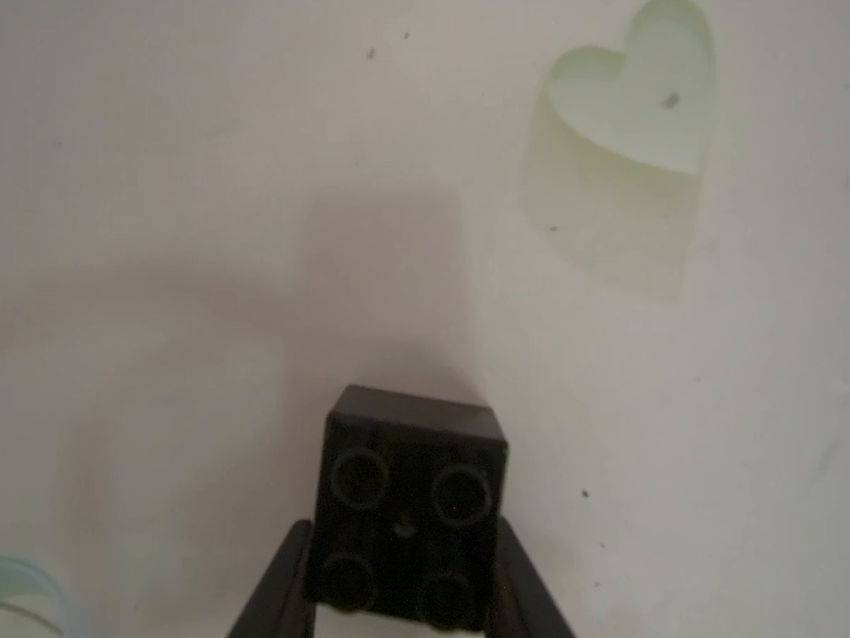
Operator: Is the black brick @ 410,456 less than 0.5 inches from the gripper's fingertips?
Options: No | Yes
Robot: No
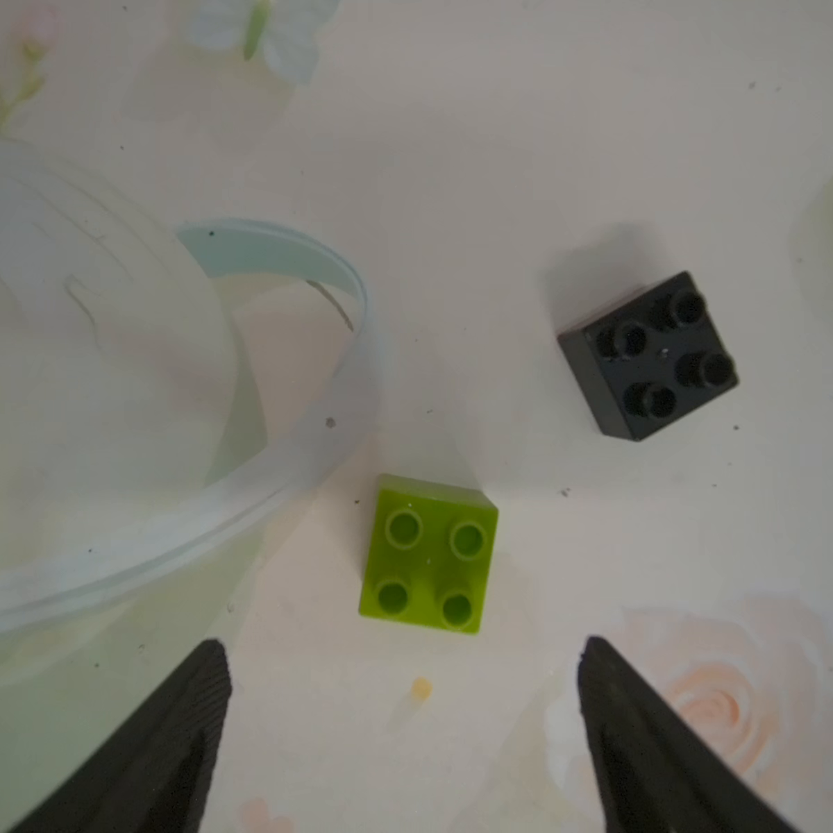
Operator: Is the green brick @ 429,554 less than 0.6 inches from the gripper's fingertips?
Options: No | Yes
Robot: No
